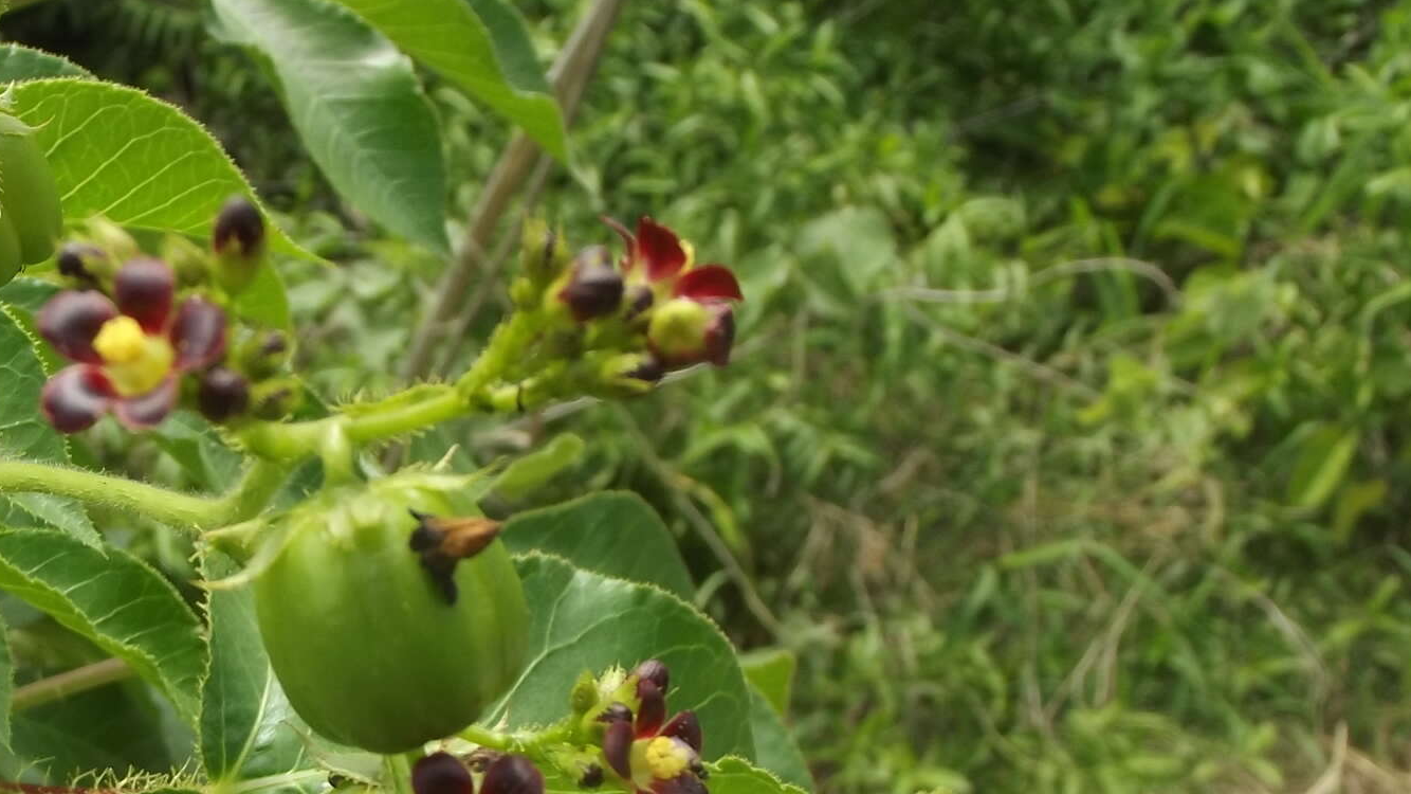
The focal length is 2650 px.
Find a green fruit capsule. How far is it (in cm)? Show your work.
Position in the image: (390, 613)
Edge pixels: (310, 500), (469, 723)
Size in the image = sqrt((469 - 310)**2 + (723 - 500)**2) = 274 px
Real size ~ 1.2 cm
Distance = focal length * real size / size in the image = 2650 * 1.2 / 274 = 11.6 cm
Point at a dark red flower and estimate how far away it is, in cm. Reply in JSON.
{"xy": [655, 756], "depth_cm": 13.4}
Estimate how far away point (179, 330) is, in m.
0.118
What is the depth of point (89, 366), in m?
0.119
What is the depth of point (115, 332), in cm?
11.9
